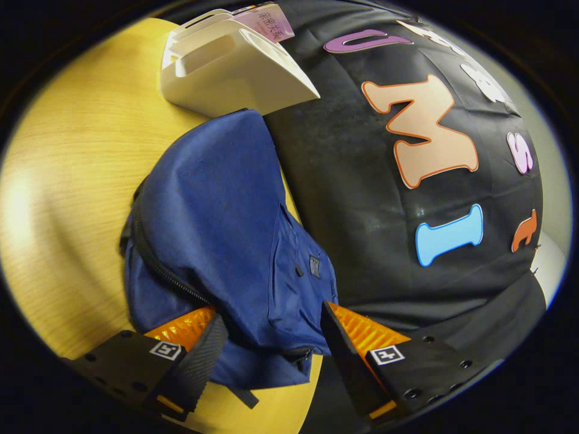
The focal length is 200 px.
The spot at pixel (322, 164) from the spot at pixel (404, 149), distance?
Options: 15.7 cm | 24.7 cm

24.7 cm

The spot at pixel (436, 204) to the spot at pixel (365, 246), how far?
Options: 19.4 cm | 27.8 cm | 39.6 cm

27.8 cm

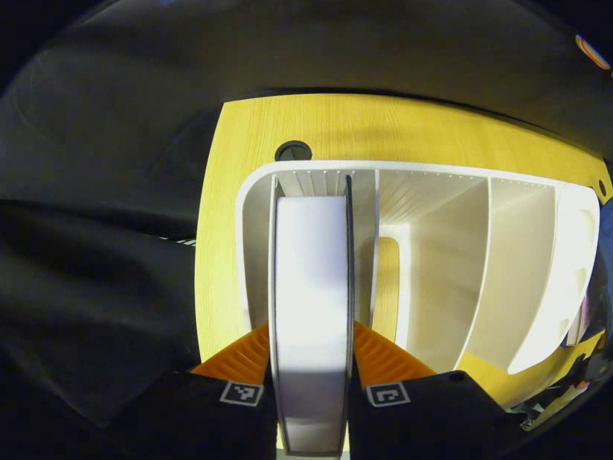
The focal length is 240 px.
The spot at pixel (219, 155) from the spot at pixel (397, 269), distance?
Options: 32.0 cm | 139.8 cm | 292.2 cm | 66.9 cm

32.0 cm

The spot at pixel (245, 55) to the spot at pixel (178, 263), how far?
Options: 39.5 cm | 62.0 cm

62.0 cm

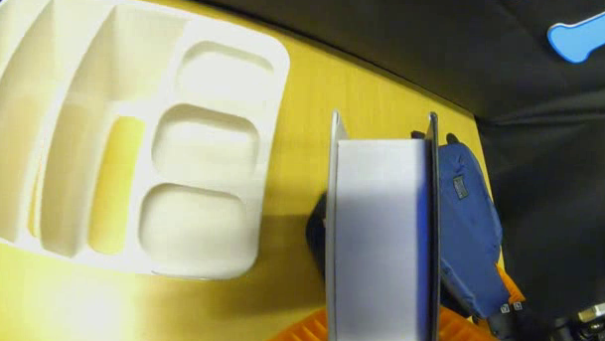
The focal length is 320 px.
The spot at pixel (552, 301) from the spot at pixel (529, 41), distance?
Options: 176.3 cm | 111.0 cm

111.0 cm

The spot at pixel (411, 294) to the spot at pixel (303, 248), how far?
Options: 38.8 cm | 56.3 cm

38.8 cm

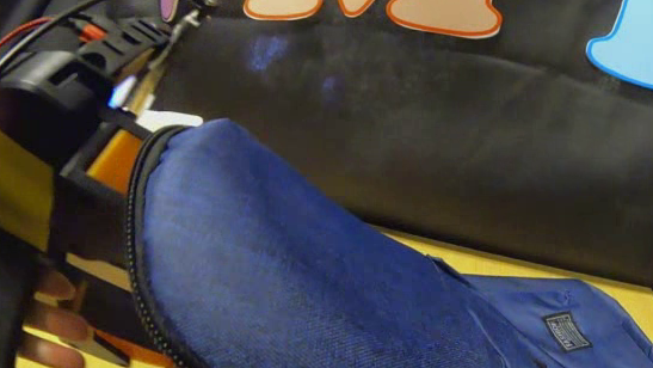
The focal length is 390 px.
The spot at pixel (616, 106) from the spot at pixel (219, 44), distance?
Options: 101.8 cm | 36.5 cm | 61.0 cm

61.0 cm

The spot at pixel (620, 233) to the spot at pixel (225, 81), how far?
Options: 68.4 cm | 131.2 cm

68.4 cm

